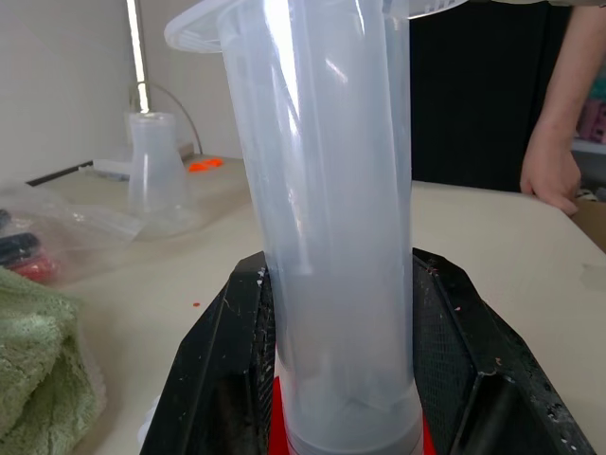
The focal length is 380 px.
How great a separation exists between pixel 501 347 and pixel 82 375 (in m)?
0.230

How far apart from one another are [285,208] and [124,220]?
40.2 centimetres

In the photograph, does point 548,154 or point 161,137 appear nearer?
point 161,137

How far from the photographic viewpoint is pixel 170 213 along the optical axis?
1.518 ft

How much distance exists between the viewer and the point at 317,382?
0.083m

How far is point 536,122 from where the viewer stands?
2.019 ft

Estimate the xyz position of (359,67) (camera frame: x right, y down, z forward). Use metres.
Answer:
(0.010, -0.028, 0.066)

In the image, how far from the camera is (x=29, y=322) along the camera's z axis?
0.680 ft

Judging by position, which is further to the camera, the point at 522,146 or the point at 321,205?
the point at 522,146

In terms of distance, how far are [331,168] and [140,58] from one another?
0.854 metres

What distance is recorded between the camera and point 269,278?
0.083 m

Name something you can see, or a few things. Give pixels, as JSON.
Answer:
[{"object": "clear flask", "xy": [156, 171]}]

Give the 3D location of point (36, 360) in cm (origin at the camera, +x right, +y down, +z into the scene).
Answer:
(-13.7, 6.8, 19.5)

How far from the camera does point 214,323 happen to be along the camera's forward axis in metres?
0.067

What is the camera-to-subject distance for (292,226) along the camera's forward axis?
0.075 metres

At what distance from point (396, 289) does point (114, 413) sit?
206 mm

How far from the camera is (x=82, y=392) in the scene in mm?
208

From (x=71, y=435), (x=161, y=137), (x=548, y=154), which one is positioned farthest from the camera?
(x=548, y=154)
